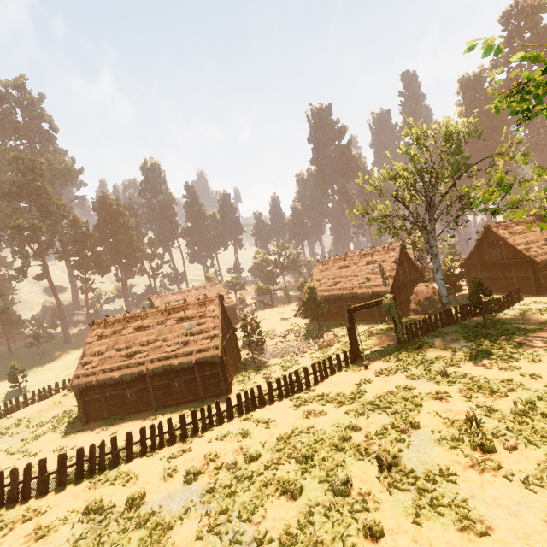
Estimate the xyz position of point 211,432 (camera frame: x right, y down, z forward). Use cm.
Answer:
(-318, 813, 1402)

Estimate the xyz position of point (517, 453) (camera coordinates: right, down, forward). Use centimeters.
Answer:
(726, 536, 814)

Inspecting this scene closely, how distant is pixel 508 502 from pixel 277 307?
49952 millimetres

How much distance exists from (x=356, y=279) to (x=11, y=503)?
30.9m

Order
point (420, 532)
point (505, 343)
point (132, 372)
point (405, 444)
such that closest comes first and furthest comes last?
point (420, 532)
point (405, 444)
point (505, 343)
point (132, 372)

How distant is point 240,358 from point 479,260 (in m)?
31.4

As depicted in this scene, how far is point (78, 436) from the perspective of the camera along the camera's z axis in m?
20.4

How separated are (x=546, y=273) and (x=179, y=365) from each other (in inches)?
1450

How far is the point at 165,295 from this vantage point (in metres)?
44.1

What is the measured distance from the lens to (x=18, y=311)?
2965 inches

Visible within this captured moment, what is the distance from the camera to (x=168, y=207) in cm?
7938

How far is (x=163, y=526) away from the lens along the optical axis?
27.9 feet

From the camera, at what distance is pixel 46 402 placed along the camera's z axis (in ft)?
87.2

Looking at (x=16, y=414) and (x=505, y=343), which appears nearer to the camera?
(x=505, y=343)

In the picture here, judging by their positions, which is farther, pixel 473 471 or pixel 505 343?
pixel 505 343

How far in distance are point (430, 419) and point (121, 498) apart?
12.1 meters

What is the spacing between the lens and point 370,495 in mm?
7859

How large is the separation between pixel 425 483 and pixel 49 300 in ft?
302

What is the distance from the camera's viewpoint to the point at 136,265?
222 ft

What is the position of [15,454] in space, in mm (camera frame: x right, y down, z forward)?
(-18446, 12940, 19578)

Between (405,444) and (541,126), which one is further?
(541,126)

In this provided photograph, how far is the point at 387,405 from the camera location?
12289 millimetres

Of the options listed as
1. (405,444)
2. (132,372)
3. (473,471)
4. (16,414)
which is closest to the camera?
(473,471)
